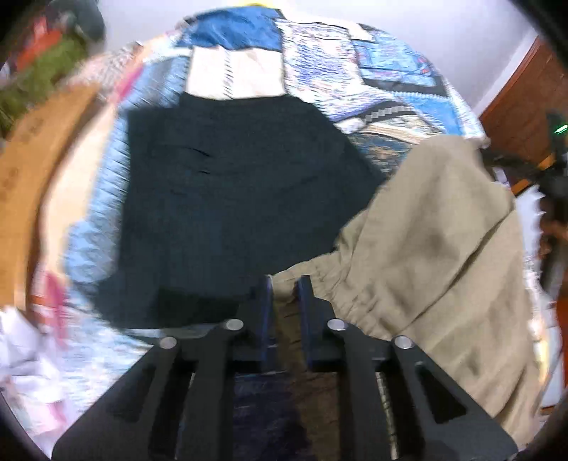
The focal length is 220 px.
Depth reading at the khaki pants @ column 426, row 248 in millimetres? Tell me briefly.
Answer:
Somewhere near 111 mm.
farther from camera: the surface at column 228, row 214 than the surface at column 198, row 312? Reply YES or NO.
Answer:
YES.
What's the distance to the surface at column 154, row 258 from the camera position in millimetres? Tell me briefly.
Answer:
140 mm from the camera.
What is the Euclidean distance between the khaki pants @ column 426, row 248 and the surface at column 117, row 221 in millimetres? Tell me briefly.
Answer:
approx 235 mm
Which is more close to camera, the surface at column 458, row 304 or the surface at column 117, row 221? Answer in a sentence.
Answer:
The closer one is the surface at column 458, row 304.
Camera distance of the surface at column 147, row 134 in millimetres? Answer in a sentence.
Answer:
The surface at column 147, row 134 sits about 184 mm away.
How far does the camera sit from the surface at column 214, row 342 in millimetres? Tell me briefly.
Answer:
Approximately 65 mm.
